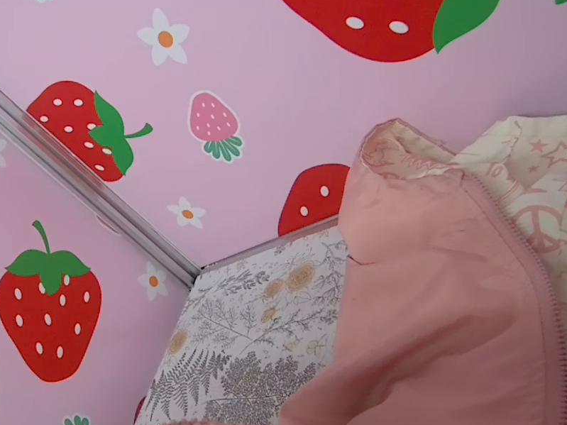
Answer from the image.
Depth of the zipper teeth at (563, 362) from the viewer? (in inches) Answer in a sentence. Looking through the camera, the zipper teeth at (563, 362) is about 12.5 in away.
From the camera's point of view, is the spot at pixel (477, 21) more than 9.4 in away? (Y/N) Y.
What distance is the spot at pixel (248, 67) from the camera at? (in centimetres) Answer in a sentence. The distance between the lens and the spot at pixel (248, 67) is 57.0 cm.
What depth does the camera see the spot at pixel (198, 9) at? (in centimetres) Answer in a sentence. The estimated depth of the spot at pixel (198, 9) from the camera is 53.1 cm.
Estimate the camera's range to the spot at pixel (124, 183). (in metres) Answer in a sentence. In camera coordinates, the spot at pixel (124, 183) has a depth of 0.747 m.
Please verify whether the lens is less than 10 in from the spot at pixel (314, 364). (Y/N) N.
